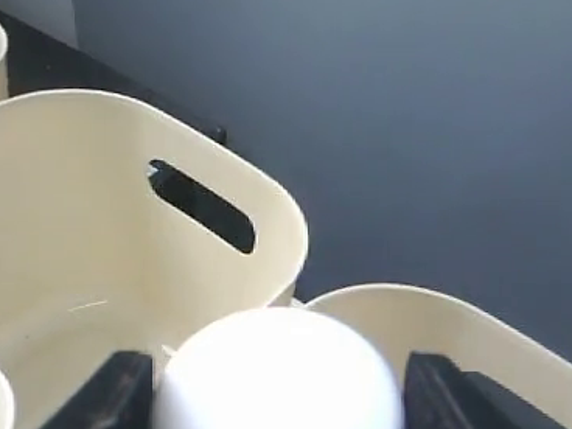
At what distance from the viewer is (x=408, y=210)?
848mm

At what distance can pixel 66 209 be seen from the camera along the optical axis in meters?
0.42

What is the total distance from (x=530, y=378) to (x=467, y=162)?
1.593 feet

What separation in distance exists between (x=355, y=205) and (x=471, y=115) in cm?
20.6

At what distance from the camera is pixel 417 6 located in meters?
0.71

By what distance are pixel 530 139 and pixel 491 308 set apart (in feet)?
0.72

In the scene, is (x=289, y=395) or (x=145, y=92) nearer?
(x=289, y=395)

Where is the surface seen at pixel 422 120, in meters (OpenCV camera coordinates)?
(0.138, -0.095, 0.774)

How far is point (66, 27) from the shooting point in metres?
1.07

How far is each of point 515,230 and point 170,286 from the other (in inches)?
17.66

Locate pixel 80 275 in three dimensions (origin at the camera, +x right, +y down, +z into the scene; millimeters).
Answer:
(-120, 36, 447)

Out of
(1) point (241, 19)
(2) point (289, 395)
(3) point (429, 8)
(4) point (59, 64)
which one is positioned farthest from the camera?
(4) point (59, 64)

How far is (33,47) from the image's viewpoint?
0.98 m

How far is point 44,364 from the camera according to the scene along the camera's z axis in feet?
1.40

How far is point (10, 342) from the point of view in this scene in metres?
0.43

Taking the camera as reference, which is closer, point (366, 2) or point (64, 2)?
point (366, 2)

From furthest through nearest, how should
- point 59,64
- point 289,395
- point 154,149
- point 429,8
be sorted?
point 59,64
point 429,8
point 154,149
point 289,395

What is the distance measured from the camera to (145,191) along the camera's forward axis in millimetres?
422

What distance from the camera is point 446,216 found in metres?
0.82

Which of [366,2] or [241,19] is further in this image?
[241,19]

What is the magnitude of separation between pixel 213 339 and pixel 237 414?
0.02m

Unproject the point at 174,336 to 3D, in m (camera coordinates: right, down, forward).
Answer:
(-0.064, 0.070, 0.442)
